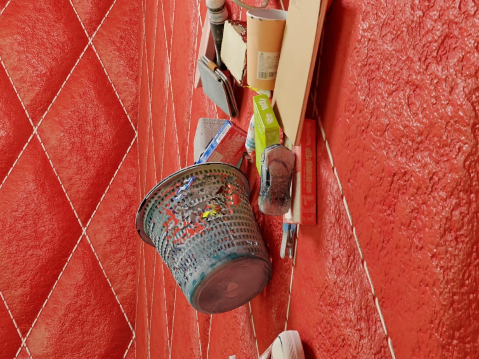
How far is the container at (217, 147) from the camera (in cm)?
123.6
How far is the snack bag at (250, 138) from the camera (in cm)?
107.7
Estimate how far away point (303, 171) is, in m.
0.85
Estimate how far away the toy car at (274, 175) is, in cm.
84.3
